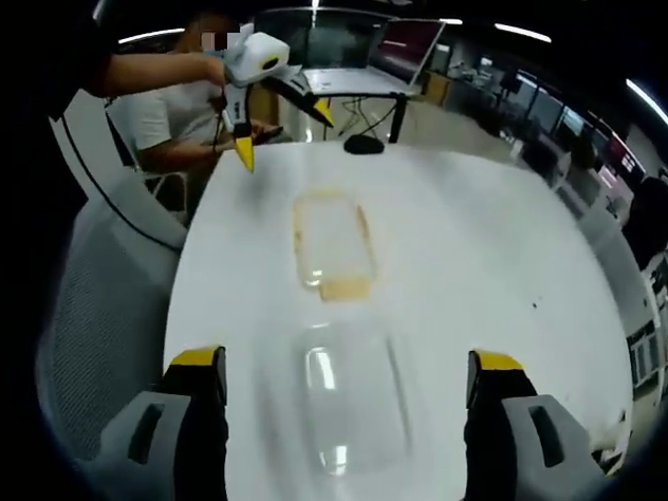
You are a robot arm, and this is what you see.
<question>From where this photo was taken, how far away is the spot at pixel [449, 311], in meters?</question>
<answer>0.266 m or so.</answer>
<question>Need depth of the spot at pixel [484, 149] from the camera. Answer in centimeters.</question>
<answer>Estimated at 240.4 cm.</answer>
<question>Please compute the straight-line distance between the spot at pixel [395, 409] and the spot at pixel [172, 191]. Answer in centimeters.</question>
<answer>I get 108.3 cm.</answer>
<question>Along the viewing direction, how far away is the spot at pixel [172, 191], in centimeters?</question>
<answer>About 79.0 cm from the camera.</answer>
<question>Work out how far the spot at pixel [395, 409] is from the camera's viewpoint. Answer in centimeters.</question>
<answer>19.1 cm.</answer>
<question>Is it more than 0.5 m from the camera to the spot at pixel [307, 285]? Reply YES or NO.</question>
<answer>NO</answer>
